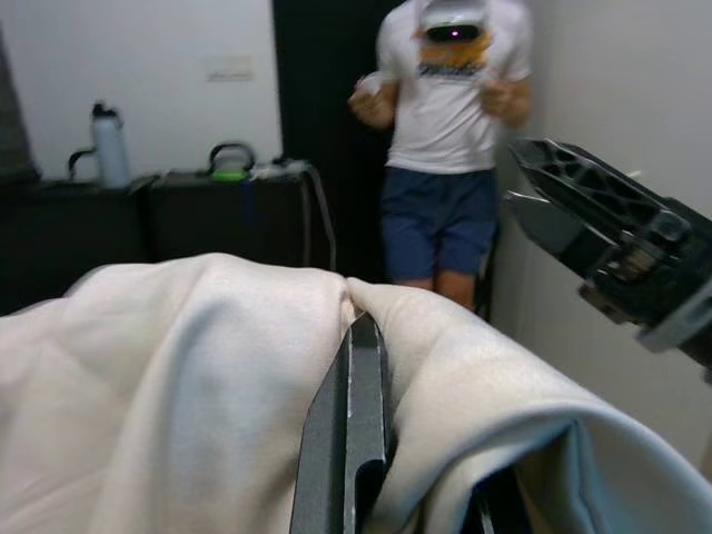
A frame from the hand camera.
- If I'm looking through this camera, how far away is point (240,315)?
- ~10.7cm
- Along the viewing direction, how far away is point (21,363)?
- ~12.2cm
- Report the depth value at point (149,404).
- ~8.9cm
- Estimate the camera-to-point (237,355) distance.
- ~10.0cm
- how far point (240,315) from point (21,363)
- ~6.7cm
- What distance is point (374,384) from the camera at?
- ~7.9cm
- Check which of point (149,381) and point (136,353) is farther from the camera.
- point (136,353)
